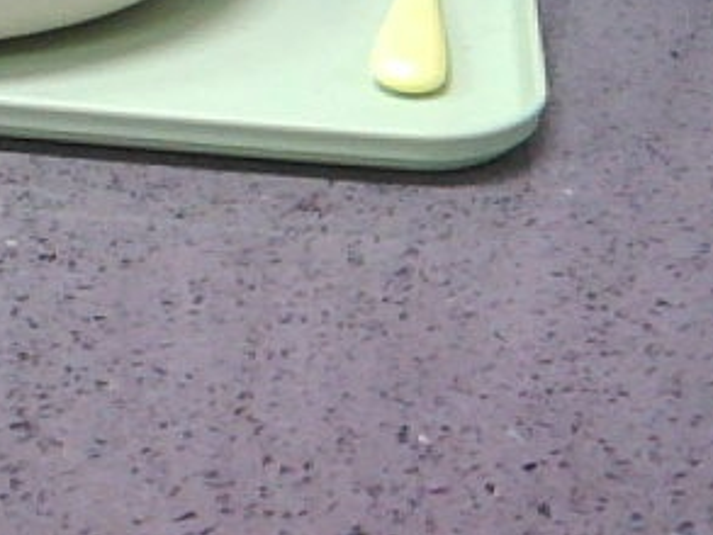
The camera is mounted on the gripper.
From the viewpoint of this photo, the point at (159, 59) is 35.7 cm away.
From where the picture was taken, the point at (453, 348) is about 24.3 cm away.
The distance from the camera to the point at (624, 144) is 32.9 cm.
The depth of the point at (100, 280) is 25.7 cm.
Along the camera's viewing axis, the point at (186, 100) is 33.5 cm out.
